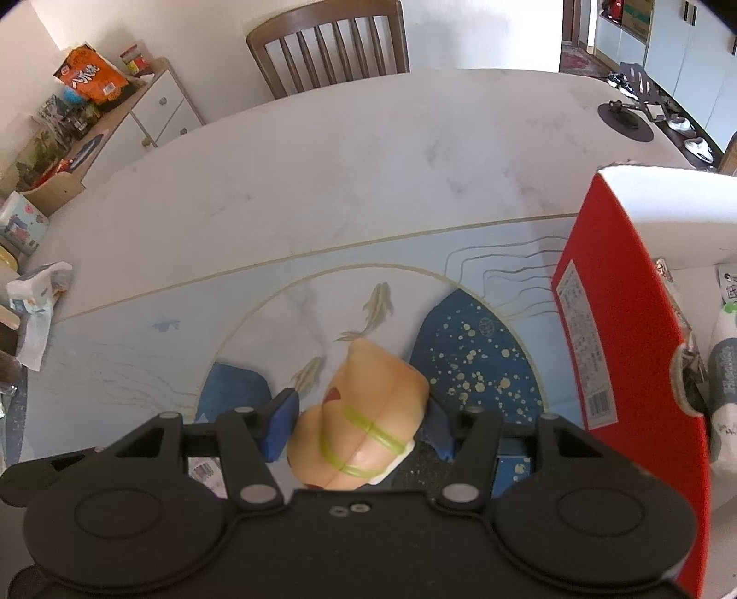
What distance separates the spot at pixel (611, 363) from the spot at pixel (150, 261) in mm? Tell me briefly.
The distance is about 409 millimeters.
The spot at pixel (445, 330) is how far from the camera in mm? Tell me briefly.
It's 222 millimeters away.
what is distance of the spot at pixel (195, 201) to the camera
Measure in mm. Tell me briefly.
Around 346 millimeters.
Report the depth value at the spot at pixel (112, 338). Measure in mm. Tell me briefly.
It's 287 millimeters away.
